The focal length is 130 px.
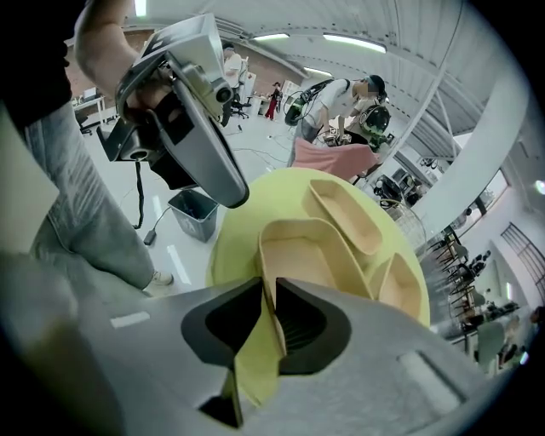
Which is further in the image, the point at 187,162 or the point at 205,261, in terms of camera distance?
the point at 205,261

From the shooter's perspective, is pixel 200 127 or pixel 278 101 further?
pixel 278 101

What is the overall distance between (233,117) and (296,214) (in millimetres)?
4283

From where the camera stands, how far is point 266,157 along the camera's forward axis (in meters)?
1.94

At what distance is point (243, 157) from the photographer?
1743 millimetres

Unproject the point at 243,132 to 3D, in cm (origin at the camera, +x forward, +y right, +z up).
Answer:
(247.9, -57.9, 175.6)

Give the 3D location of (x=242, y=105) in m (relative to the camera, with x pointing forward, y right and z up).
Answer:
(3.191, -0.844, 3.316)

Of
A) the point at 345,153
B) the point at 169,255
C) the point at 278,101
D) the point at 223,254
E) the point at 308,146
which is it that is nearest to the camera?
the point at 223,254

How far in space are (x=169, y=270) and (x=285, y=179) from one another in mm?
850

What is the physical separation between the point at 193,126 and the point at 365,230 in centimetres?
28.6

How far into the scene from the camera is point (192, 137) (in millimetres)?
71

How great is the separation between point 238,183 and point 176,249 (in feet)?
2.96

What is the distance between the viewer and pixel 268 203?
24.6 centimetres

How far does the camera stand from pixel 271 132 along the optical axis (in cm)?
306.5

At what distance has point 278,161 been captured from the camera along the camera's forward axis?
2.00 meters

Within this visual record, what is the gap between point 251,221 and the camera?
0.21m

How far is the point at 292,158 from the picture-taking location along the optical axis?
4.938 ft

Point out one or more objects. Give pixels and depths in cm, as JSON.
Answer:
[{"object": "grey trash bin", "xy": [193, 212], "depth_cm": 86.0}]
